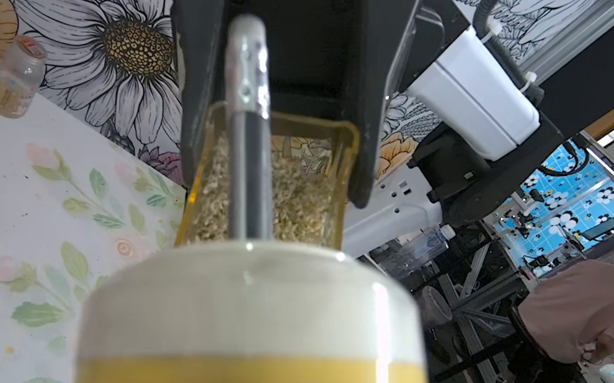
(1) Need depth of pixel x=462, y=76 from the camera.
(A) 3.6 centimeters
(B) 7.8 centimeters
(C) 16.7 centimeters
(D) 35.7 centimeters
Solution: D
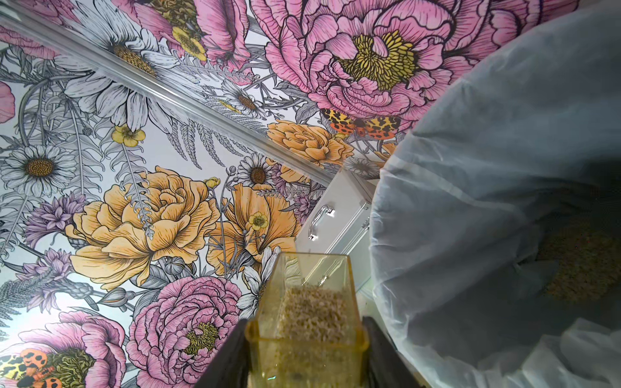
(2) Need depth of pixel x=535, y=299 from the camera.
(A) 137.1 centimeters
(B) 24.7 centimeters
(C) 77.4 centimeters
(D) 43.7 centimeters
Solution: B
